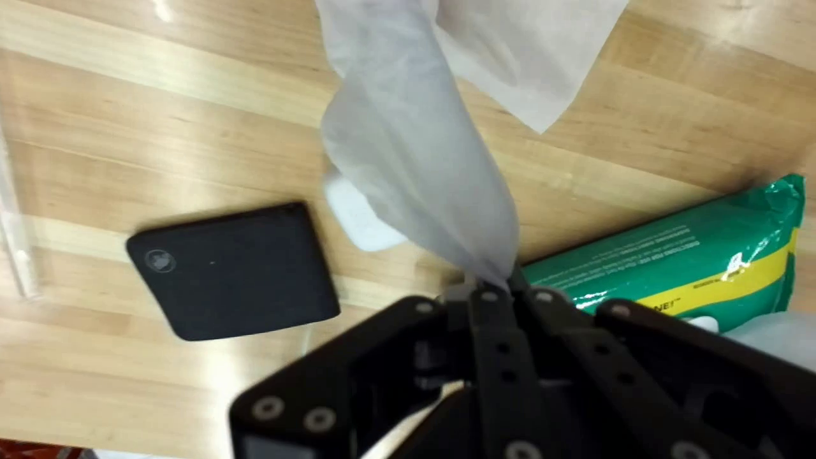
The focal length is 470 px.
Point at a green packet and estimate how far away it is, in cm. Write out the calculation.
Position in the image: (669, 251)
Edge pixels: (661, 218), (695, 317)
Apparent span = sqrt((695 - 661)**2 + (317 - 218)**2) = 105 px
True span ~ 6.3 cm
Depth = focal length * true span / apparent span = 470 * 6.3 / 105 = 28.2 cm
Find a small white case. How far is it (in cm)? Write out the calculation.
Position in the image: (359, 220)
Edge pixels: (324, 185), (387, 248)
Apparent span = sqrt((387 - 324)**2 + (248 - 185)**2) = 89 px
True span ~ 5.4 cm
Depth = focal length * true span / apparent span = 470 * 5.4 / 89 = 28.5 cm
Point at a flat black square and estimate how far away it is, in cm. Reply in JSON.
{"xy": [236, 274], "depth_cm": 30.3}
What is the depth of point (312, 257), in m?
0.299
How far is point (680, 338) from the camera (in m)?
0.109
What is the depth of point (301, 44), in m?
0.234
